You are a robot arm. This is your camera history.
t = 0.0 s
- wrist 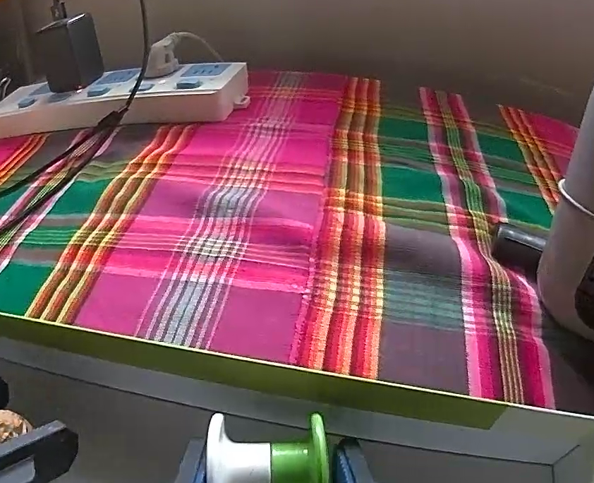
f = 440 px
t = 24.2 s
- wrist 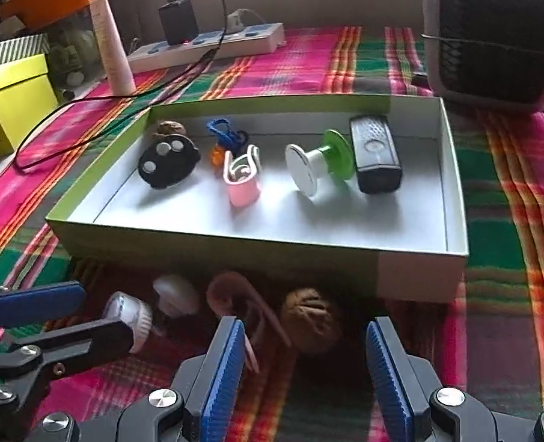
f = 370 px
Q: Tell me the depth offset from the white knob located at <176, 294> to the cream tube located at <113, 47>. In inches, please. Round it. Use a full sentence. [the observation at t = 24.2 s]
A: The cream tube located at <113, 47> is more remote from the camera than the white knob located at <176, 294> by 9 inches.
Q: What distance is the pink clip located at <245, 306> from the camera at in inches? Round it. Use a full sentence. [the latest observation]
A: Along the camera's viewing axis, the pink clip located at <245, 306> is 7 inches out.
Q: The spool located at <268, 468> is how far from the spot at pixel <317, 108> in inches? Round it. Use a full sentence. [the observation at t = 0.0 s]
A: Taking depth into account, the spot at pixel <317, 108> and the spool located at <268, 468> are 11 inches apart.
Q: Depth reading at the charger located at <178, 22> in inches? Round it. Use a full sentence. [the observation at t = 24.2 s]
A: The camera sees the charger located at <178, 22> at a depth of 19 inches.
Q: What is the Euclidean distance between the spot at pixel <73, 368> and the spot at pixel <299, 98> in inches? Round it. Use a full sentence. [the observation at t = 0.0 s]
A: The real-world distance between the spot at pixel <73, 368> and the spot at pixel <299, 98> is approximately 11 inches.
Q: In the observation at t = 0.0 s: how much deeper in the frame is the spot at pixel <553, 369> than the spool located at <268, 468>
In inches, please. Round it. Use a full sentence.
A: The spot at pixel <553, 369> is more remote from the camera than the spool located at <268, 468> by 2 inches.
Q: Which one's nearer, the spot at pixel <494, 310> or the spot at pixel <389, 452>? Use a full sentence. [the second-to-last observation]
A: Checking the spot at pixel <494, 310> against the spot at pixel <389, 452>, the one with less depth is the spot at pixel <389, 452>.
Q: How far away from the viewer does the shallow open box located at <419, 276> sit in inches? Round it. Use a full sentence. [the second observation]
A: The camera depth at the shallow open box located at <419, 276> is 6 inches.
